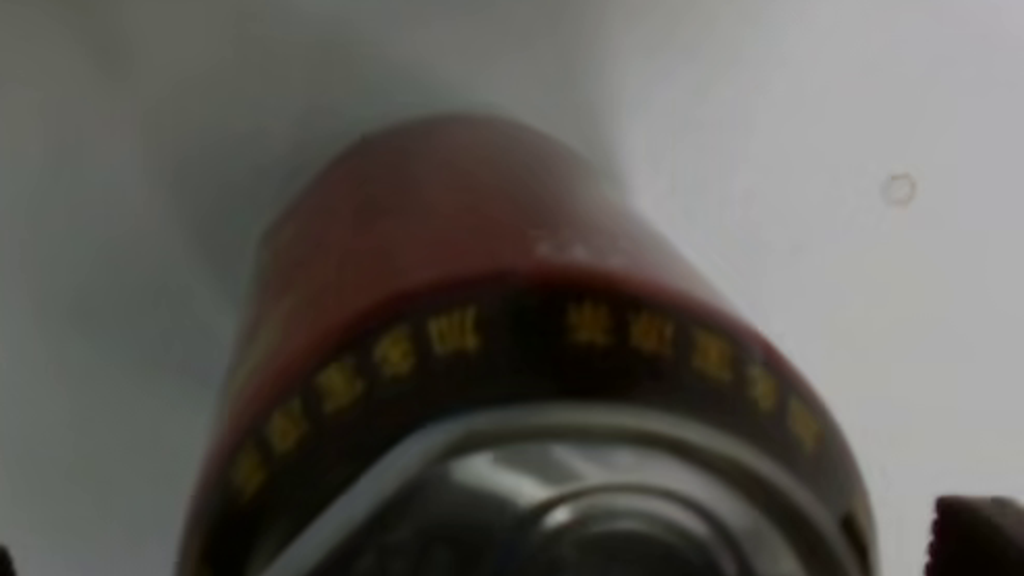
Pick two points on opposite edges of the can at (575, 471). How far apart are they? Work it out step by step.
Physical size ≈ 5.6 cm
Edge pixels: (204, 471), (857, 471)
Size in pixels = 857 − 204 = 653 px
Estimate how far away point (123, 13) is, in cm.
18.9
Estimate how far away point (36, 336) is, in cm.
20.4
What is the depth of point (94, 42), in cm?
19.0
